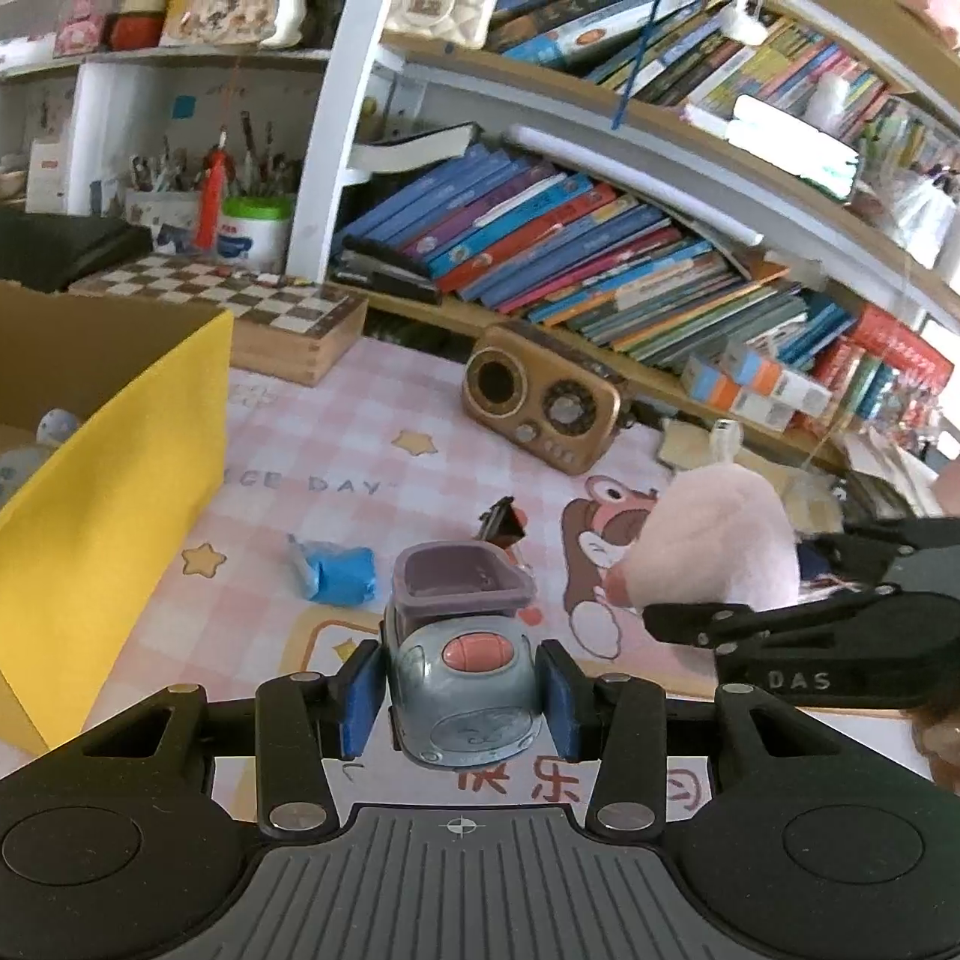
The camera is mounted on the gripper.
In pixel coordinates where y counts downward from the top row, which of the blue wad or the brown radio has the smaller y value?

The brown radio.

Trimming the image from the top edge downward, which of the blue wad or the brown radio stays visible longer?

The blue wad.

To drag the yellow box seen at <111, 480> toward the centre of the photo, which way should it be pulled, left or right?

Right.

